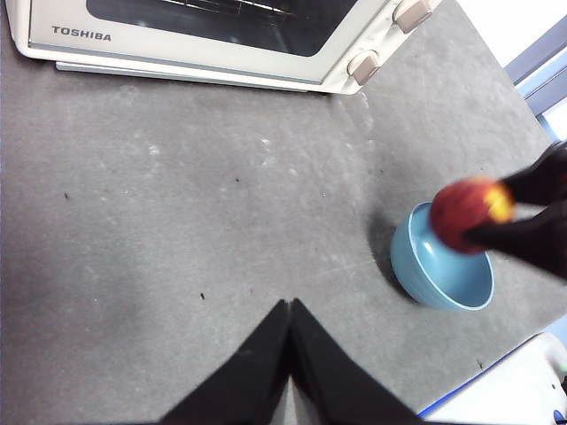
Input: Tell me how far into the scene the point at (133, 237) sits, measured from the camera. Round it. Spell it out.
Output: thirty-one centimetres
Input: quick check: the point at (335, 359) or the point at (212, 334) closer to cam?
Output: the point at (335, 359)
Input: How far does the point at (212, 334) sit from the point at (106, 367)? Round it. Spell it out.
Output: eight centimetres
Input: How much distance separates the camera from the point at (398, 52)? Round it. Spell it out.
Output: seventy-three centimetres
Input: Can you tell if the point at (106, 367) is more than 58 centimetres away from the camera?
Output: no
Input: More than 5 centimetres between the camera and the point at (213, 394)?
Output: yes
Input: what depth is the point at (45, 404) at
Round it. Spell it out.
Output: twenty-four centimetres
